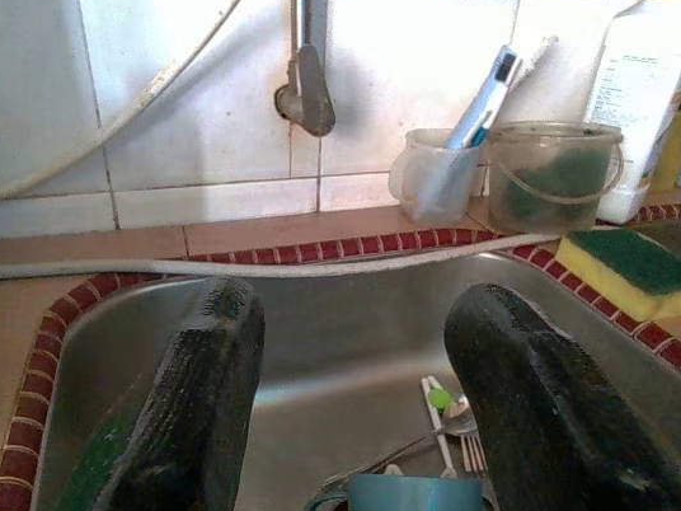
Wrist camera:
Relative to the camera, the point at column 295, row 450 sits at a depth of 44.3 cm.
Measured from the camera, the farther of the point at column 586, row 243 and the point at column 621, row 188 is the point at column 621, row 188.
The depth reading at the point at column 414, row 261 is 45.6 cm.
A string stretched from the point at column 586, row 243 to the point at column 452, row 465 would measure 21.9 cm.
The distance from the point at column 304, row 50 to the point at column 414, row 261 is 19.7 cm.
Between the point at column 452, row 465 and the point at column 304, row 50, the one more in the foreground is the point at column 304, row 50.
